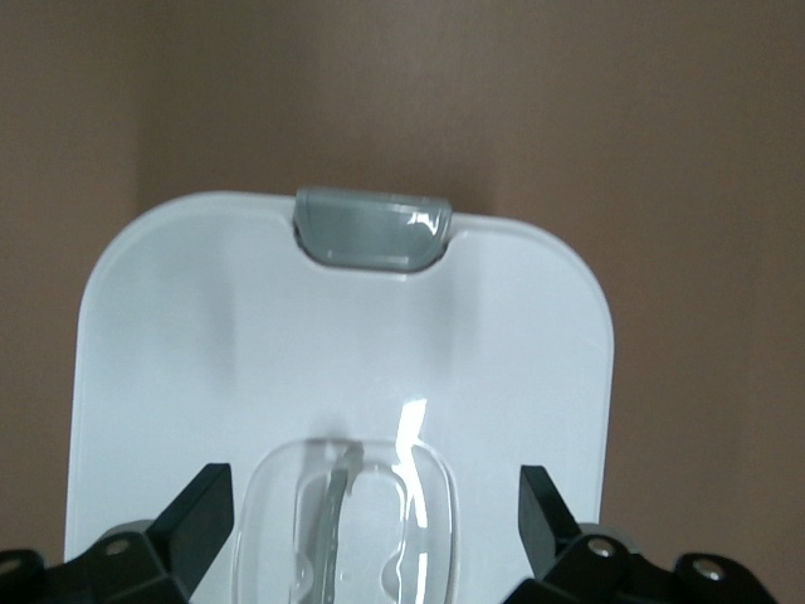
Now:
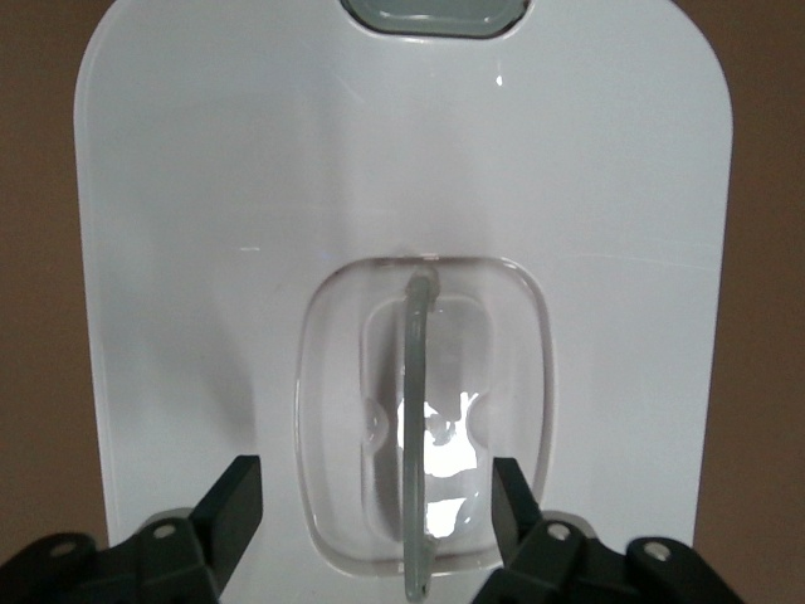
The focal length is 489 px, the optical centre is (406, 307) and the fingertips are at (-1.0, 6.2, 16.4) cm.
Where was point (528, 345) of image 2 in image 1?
[437, 514]
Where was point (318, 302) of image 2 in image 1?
[263, 469]
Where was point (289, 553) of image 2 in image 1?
out of view
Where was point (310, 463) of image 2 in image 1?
[244, 601]
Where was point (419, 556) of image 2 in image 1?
out of view
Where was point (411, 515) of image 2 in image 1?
out of view
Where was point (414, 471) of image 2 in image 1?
out of view
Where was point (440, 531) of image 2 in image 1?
out of view
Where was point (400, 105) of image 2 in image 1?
[340, 320]
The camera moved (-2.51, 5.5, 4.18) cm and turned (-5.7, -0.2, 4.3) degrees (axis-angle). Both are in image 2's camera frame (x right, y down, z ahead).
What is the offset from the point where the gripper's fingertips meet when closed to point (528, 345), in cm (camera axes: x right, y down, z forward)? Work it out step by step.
In image 1: (437, 514)
Lens distortion: small
With the camera's turn undone = (437, 514) rotated by (5.7, 0.2, -4.3) degrees = (451, 456)
Shift in y = 456 - 345 = 111 px
Pixels from centre = 456 - 307 = 149 px
Depth = (focal length * move down - pixels from centre * move ahead) / shift = (489 * 5.5 - 149 * 4.18) / 111 = (2689.5 - 622.82) / 111 = 2066.68 / 111 = 18.6 cm
Right of the camera = (x - centre x) * depth / focal length = (528 - 406) * 18.6 / 489 = 4.6 cm
Down from the camera = (y - centre y) * depth / focal length = (345 - 307) * 18.6 / 489 = 1.4 cm
Offset = (right, down, depth) - fingertips = (4.6, 1.4, 18.6) - (-1.0, 6.2, 16.4) = (5.6, -4.8, 2.2) cm
Is that point where the fingertips would close? no
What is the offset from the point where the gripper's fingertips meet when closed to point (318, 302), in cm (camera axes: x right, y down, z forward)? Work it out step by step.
In image 1: (263, 469)
Lens distortion: small
With the camera's turn undone = (263, 469) rotated by (5.7, 0.2, -4.3) degrees = (279, 426)
Shift in y = 426 - 302 = 124 px
Pixels from centre = 426 - 307 = 119 px
Depth = (focal length * move down - pixels from centre * move ahead) / shift = (489 * 5.5 - 119 * 4.18) / 124 = (2689.5 - 497.42) / 124 = 2192.08 / 124 = 17.7 cm
Right of the camera = (x - centre x) * depth / focal length = (318 - 406) * 17.7 / 489 = -3.2 cm
Down from the camera = (y - centre y) * depth / focal length = (302 - 307) * 17.7 / 489 = -0.2 cm
Offset = (right, down, depth) - fingertips = (-3.2, -0.2, 17.7) - (-1.0, 6.2, 16.4) = (-2.2, -6.4, 1.3) cm
Is that point where the fingertips would close? no
